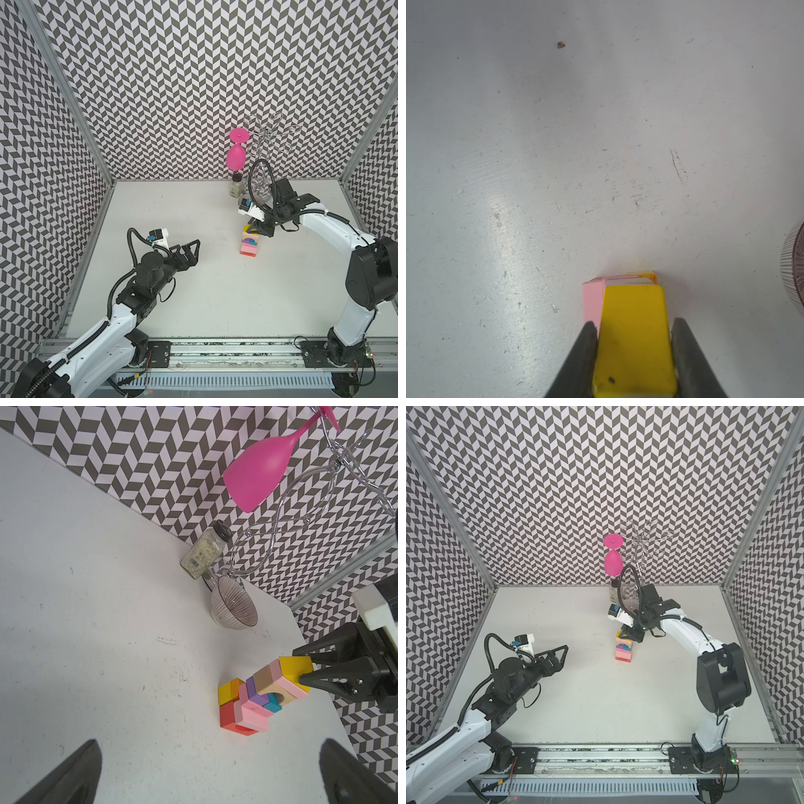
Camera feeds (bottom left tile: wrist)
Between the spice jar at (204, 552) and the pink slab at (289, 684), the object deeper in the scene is the spice jar.
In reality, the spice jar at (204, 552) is 0.051 m wide.
